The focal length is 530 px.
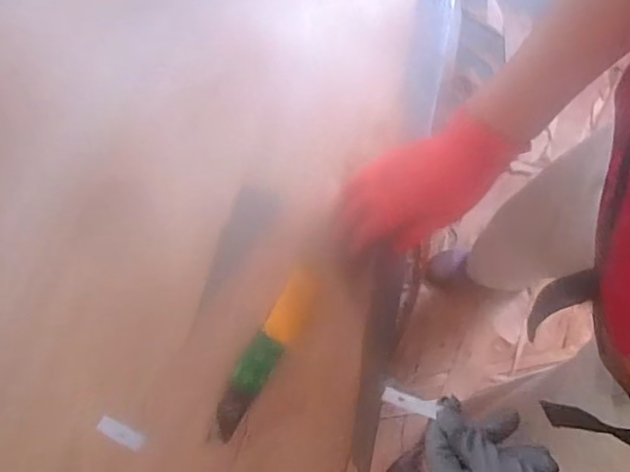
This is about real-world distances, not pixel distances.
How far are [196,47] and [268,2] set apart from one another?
9.0 centimetres

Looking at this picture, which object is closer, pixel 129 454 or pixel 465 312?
pixel 129 454

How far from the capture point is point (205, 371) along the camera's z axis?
0.467 metres

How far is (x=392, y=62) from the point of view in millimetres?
549

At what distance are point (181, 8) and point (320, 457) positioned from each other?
1.535 ft

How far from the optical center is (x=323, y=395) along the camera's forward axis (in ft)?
1.529

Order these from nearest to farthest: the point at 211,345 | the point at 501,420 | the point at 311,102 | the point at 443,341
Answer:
the point at 501,420 < the point at 211,345 < the point at 311,102 < the point at 443,341

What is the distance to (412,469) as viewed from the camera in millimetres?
1151

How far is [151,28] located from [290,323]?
35.0cm

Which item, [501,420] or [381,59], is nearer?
[501,420]

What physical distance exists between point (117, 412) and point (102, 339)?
0.062 metres

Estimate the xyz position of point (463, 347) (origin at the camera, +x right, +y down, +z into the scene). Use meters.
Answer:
(0.334, 0.251, 1.197)

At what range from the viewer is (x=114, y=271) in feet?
1.615

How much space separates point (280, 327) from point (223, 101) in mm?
240

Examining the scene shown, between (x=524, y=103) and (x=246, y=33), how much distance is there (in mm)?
300

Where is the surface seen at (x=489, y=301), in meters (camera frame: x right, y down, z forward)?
(0.401, 0.150, 1.224)

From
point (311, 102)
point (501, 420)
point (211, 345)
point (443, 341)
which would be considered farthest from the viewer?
point (443, 341)

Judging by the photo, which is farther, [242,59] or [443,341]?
[443,341]

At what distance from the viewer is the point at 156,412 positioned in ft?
1.486

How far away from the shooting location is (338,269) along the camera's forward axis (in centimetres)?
47.7

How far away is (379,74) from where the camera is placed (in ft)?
1.800

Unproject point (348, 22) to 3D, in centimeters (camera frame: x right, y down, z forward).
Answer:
(3.5, -22.5, 56.0)

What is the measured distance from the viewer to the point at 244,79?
550 mm
